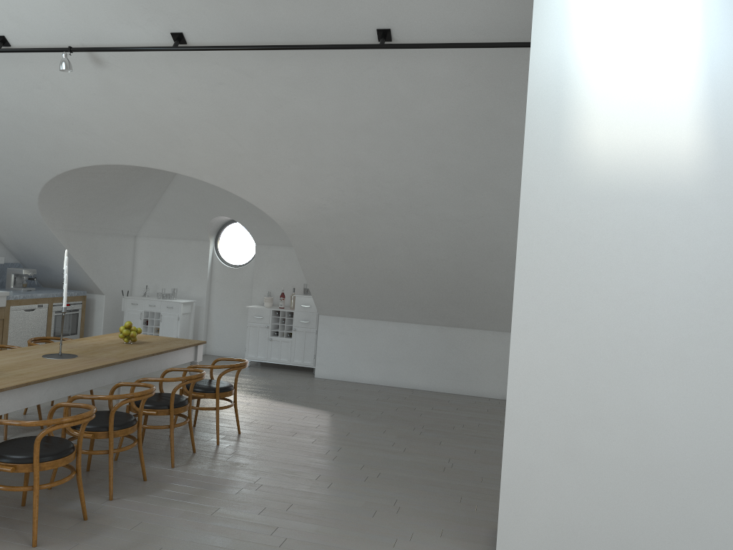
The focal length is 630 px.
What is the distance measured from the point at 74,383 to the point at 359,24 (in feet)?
11.8

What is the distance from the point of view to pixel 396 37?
5258 millimetres

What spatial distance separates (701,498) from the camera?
336 centimetres

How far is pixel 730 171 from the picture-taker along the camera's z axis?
3356mm

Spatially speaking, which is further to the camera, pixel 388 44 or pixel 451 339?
pixel 451 339

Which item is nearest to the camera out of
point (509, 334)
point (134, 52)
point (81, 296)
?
point (134, 52)

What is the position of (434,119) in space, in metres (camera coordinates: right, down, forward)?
(0.63, -1.26, 5.87)

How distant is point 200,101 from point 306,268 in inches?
109

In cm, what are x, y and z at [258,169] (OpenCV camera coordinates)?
(-118, -94, 691)

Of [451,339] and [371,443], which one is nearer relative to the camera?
[371,443]

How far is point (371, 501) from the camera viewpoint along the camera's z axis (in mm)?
4634

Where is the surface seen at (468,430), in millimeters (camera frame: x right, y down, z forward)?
(1096, 1877, 6818)

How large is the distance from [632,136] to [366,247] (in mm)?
4469

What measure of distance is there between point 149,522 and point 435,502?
201 cm

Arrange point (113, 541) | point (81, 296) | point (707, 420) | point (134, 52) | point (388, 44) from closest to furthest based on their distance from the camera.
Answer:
point (707, 420) → point (113, 541) → point (388, 44) → point (134, 52) → point (81, 296)

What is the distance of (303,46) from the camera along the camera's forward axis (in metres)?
5.33

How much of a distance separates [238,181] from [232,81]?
1.42 metres

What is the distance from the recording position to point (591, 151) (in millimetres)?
3521

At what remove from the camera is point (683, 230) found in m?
3.40

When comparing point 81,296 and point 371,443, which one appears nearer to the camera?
point 371,443

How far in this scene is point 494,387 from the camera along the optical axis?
8.60 m

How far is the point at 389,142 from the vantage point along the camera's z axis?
20.4 feet

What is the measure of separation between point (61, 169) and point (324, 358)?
4249 millimetres
